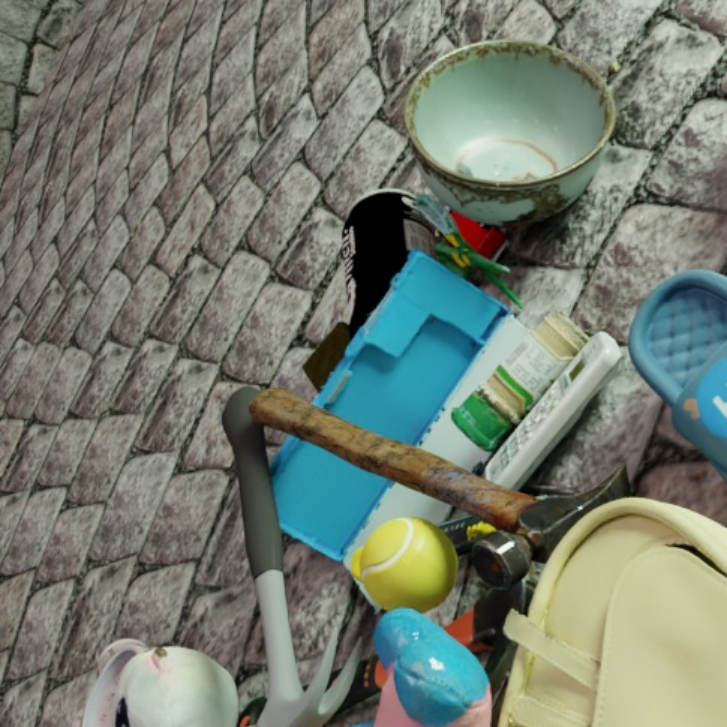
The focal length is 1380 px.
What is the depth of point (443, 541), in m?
0.962
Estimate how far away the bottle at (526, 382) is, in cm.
97.4
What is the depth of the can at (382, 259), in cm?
114.7
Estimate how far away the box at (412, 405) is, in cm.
104.3
